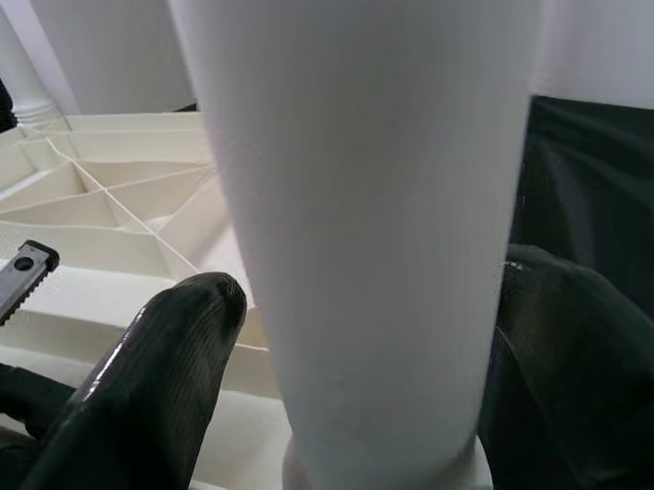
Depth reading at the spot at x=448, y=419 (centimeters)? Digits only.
7.1
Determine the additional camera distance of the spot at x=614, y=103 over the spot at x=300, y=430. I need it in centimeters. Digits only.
35.3
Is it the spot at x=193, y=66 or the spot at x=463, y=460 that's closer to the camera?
spot at x=193, y=66
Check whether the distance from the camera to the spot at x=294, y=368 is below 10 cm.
yes
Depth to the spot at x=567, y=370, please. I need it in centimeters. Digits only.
6.7
